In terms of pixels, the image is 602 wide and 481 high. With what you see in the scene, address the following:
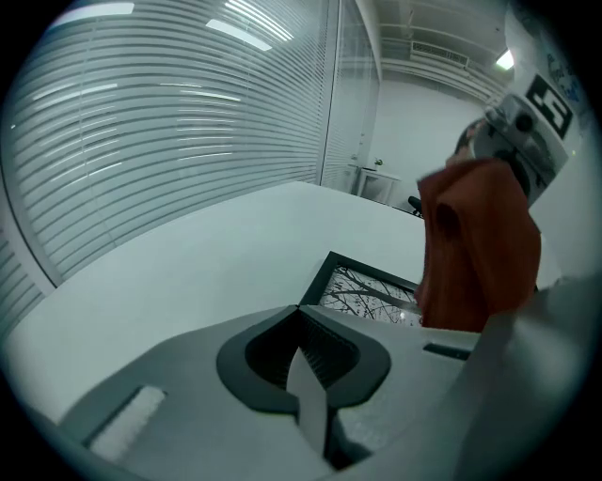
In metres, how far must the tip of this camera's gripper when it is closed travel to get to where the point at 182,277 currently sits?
0.171

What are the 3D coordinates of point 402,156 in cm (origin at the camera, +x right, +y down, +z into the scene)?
(175.8, -146.9, 199.4)

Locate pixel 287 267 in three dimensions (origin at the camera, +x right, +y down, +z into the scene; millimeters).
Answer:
(-21, 40, 197)

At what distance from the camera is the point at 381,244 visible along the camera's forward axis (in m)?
0.271

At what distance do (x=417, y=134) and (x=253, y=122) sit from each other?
2986 mm

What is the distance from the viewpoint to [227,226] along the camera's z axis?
0.269 m

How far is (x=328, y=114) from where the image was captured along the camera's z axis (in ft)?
2.205

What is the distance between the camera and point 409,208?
2272 mm

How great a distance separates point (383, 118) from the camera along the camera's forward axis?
6.015 feet

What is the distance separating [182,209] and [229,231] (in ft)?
0.566

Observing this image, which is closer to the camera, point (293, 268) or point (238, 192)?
point (293, 268)

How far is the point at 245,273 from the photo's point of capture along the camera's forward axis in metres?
0.177

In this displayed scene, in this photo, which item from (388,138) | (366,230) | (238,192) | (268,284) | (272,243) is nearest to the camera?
(268,284)

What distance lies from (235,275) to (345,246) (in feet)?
0.619

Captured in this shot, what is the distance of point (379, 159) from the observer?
2151 millimetres

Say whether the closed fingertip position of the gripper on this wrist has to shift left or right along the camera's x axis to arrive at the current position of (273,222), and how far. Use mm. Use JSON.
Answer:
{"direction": "left", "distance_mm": 71}

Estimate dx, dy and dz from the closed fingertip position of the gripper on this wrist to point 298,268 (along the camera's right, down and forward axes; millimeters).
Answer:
(-13, -12, 88)

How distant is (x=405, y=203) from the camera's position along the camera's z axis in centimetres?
227.6

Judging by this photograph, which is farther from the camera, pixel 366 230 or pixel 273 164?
pixel 273 164

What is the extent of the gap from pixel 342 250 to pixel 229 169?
0.383 metres

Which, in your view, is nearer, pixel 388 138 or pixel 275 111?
pixel 275 111

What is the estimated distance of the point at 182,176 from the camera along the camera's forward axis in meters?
0.261

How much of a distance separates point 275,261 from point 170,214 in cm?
29.4

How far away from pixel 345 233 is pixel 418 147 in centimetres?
295.2

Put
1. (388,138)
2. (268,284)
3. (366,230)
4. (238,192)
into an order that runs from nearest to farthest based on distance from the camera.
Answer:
1. (268,284)
2. (366,230)
3. (238,192)
4. (388,138)

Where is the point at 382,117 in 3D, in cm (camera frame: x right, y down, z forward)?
(139.3, -212.8, 182.9)
